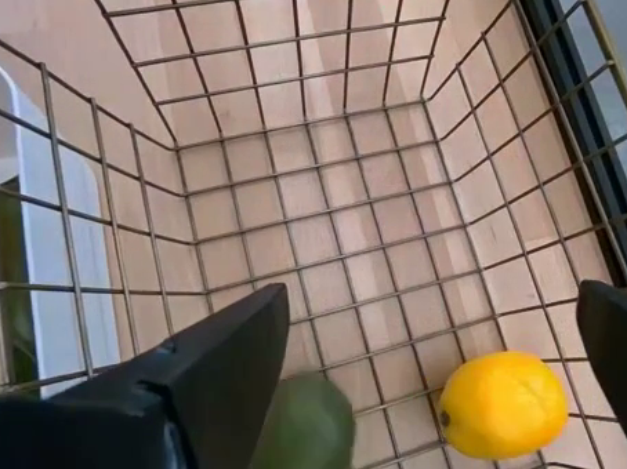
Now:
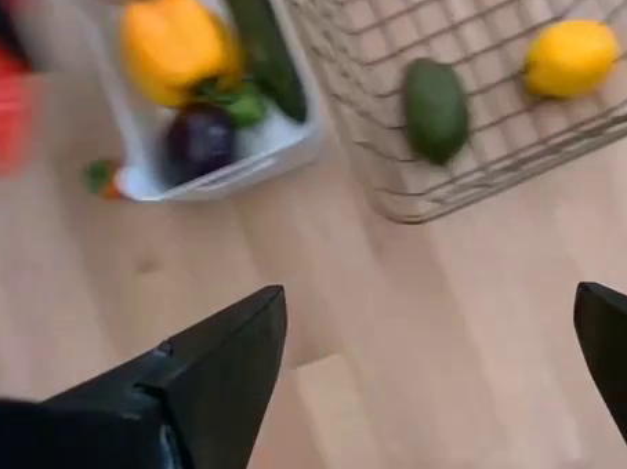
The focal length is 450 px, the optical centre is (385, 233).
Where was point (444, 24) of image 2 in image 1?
[342, 299]
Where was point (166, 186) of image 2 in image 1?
out of view
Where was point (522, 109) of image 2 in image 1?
[431, 442]
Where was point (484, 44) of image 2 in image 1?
[391, 338]
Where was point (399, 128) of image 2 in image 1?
hidden
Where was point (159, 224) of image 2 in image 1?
out of view
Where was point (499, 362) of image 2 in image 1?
out of view
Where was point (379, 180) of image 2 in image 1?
out of view
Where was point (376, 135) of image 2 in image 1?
hidden
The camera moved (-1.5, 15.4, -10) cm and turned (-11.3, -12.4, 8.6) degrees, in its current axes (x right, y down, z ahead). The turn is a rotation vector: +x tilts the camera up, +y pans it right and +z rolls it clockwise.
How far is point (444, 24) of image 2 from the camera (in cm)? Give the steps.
Same point in image 1: (342, 299)
Lens distortion: small
Without the rotation = (342, 299) rotated by (11.3, 12.4, -8.6) degrees = (443, 208)
Disparity in y = 208 − 24 = 184 px
Pixels from centre = 208 − 233 = -25 px
Depth = (focal length × move down − pixels from centre × move ahead) / disparity = (450 × 15.4 − (-25) × (-10)) / 184 = (6930 − 250) / 184 = 6680 / 184 = 36.3 cm
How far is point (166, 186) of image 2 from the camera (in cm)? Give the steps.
Same point in image 1: out of view, so can't triangulate
Depth by eye ≈ 32.8 cm
